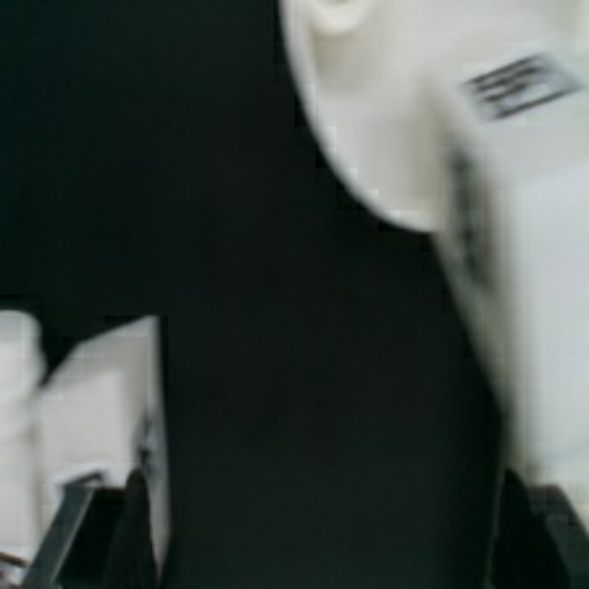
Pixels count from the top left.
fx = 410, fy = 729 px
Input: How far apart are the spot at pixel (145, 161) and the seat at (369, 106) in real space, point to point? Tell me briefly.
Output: 9.5 cm or so.
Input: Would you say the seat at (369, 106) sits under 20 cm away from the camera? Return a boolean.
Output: true
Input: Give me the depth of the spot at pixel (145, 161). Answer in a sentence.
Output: It's 17.8 cm away.
